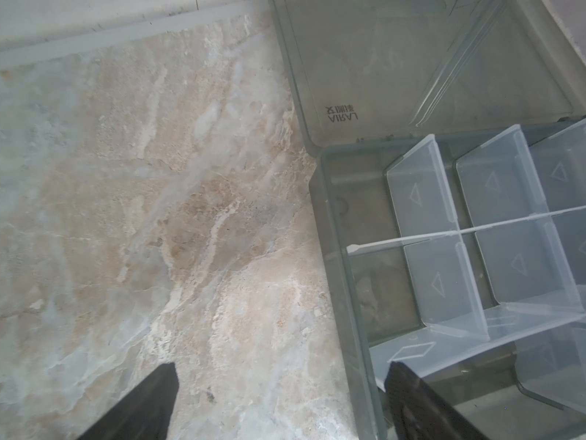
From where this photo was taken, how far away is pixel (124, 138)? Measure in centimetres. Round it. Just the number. 19
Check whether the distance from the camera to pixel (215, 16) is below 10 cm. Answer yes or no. No
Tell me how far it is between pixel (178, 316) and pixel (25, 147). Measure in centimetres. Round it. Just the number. 16
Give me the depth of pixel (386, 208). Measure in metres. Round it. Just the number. 0.22
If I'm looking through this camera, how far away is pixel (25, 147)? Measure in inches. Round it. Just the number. 7
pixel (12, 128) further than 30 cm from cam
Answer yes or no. No
